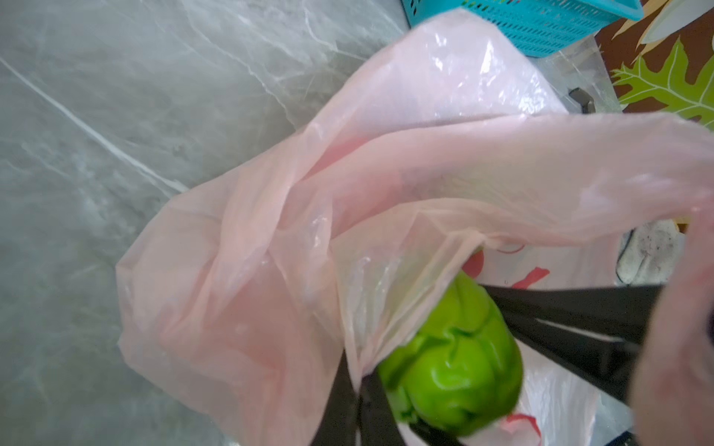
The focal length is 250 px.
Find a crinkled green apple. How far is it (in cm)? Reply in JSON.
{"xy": [455, 359], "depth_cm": 8.6}
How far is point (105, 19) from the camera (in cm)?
18.0
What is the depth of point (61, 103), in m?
0.159
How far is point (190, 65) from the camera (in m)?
0.195
